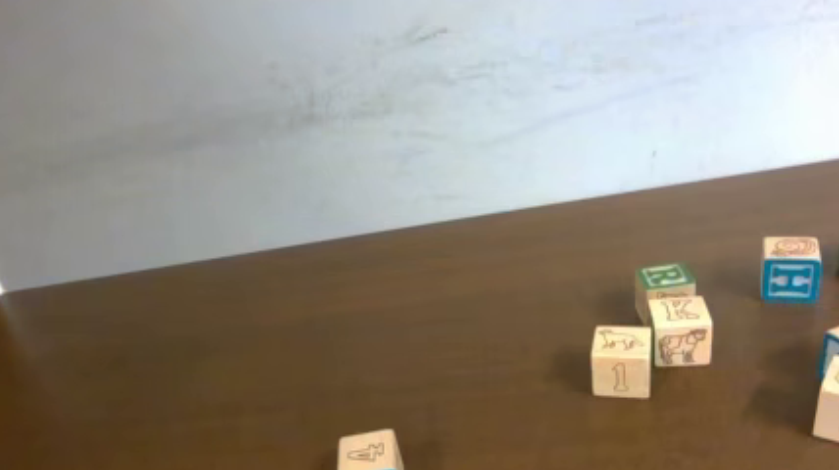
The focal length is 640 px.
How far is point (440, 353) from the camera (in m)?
0.432
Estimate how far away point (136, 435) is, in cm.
42.7
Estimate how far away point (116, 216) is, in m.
0.653
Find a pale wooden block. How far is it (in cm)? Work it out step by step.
Pixel: (622, 343)
Opposite edges: (620, 328), (620, 396)
Apparent size = 396 - 328 = 68 px
Actual size ~ 3.8 cm
Distance = focal length * actual size / apparent size = 640 * 3.8 / 68 = 35.8 cm
